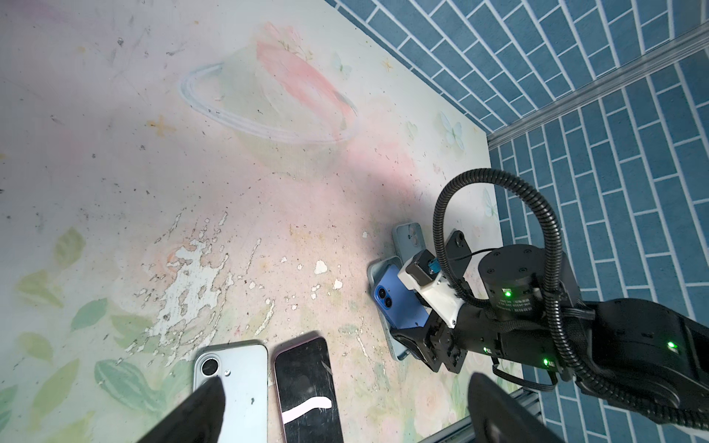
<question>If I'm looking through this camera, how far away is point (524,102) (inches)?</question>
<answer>The range from the camera to point (524,102) is 28.1 in.</answer>
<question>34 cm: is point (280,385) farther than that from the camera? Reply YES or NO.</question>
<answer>NO</answer>
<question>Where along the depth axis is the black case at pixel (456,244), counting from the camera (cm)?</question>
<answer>Seen from the camera, the black case at pixel (456,244) lies at a depth of 55.5 cm.</answer>
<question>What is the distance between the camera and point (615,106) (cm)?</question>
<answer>From where the picture was taken, point (615,106) is about 62.7 cm away.</answer>
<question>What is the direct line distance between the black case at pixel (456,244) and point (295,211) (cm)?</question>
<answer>The straight-line distance between the black case at pixel (456,244) and point (295,211) is 38.8 cm.</answer>
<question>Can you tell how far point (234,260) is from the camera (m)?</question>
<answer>The distance from the camera to point (234,260) is 0.278 m.</answer>
